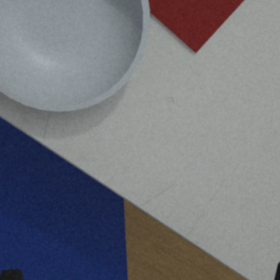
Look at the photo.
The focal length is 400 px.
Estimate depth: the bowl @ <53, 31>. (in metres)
0.200
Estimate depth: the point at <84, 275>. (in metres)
0.628
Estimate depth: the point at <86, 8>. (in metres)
0.196
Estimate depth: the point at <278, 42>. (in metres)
0.216
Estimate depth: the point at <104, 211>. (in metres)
0.821
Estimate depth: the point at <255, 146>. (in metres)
0.243
